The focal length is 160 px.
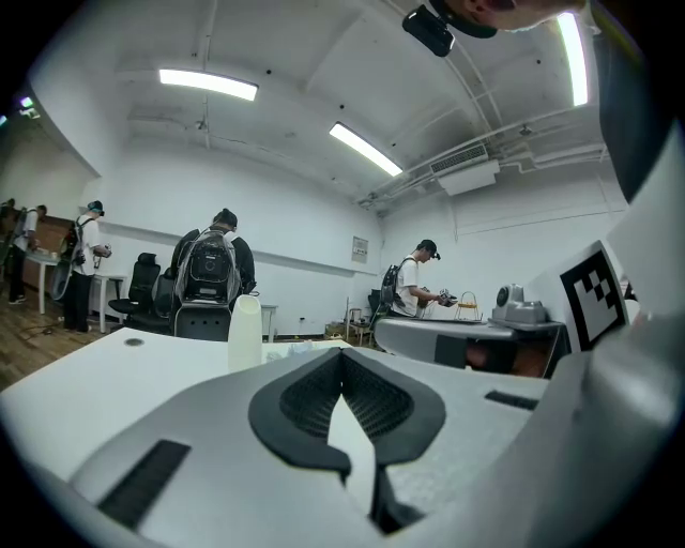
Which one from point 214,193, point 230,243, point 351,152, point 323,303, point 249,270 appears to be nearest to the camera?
point 230,243

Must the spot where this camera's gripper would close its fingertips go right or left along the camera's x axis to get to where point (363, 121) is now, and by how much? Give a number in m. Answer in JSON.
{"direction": "right", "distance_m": 0.321}

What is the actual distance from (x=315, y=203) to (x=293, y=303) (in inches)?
76.24

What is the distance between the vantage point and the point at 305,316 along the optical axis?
2895mm

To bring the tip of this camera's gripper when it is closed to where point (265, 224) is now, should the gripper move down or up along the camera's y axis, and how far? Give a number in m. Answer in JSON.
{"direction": "up", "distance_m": 0.836}

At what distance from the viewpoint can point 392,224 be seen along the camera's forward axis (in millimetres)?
3719

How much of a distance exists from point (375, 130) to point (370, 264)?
266.8 cm

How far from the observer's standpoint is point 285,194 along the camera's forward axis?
105.47 inches

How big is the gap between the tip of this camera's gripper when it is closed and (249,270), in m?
1.18

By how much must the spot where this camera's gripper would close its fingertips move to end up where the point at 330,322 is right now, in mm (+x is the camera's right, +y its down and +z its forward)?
(-217, 989, 3042)

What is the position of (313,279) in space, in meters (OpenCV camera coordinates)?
(-0.517, 0.168, 3.000)

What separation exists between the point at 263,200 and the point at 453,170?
3.09 metres

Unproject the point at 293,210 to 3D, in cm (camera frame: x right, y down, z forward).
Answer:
(-84.9, -110.3, 277.2)

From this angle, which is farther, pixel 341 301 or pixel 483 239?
pixel 341 301

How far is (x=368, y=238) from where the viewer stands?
372.0 cm

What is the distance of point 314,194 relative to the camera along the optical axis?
9.828 ft

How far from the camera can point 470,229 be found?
7.437 ft

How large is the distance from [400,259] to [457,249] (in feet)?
3.97

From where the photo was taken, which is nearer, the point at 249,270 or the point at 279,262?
the point at 249,270

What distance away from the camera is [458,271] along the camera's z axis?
2.38 m

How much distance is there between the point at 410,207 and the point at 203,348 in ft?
12.91

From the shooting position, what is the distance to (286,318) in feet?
8.89

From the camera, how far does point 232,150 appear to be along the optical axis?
205.9 centimetres

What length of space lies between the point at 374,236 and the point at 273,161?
8.773 feet

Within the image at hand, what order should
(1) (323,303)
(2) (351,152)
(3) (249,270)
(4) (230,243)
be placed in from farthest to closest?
(1) (323,303)
(2) (351,152)
(3) (249,270)
(4) (230,243)

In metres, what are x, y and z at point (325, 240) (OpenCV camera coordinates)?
(-0.288, -0.602, 3.118)

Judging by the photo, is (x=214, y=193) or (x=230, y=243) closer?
(x=230, y=243)
